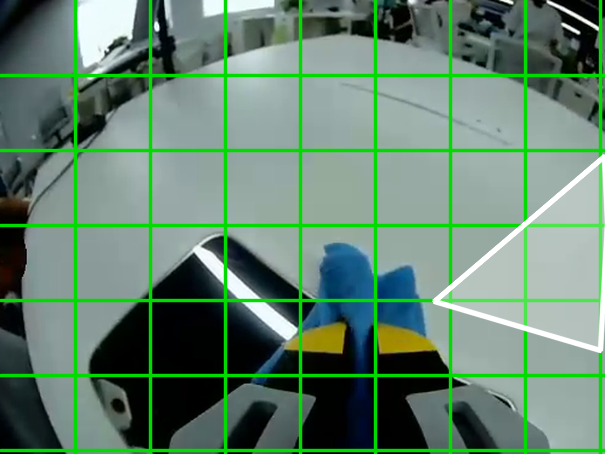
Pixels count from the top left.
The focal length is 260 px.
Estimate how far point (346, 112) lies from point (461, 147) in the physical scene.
roughly 15.0 cm

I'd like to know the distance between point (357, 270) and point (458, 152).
roughly 21.2 cm

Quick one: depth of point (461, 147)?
roughly 24.3 cm

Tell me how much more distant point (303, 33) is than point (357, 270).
roughly 273.6 cm

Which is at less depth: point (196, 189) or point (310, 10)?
point (196, 189)

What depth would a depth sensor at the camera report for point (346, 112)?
roughly 30.3 cm

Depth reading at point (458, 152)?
roughly 23.6 cm

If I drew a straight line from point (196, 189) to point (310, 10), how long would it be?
roughly 445.9 cm

